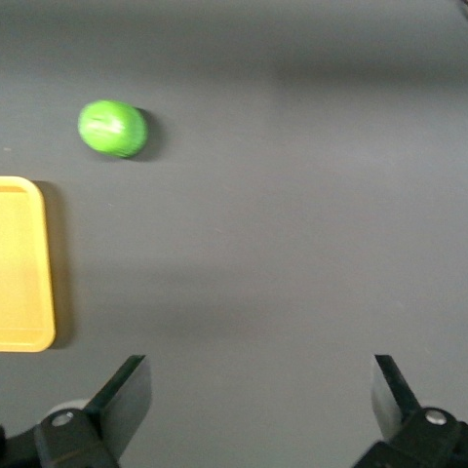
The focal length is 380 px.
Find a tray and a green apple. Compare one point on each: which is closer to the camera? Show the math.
Tray: pixel (3, 263), depth ≈ 57.9 cm
Green apple: pixel (112, 129), depth ≈ 47.6 cm
Comparison: 47.6 < 57.9
Answer: green apple
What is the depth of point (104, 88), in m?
0.532
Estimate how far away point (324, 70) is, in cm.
51.7
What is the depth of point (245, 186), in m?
0.546
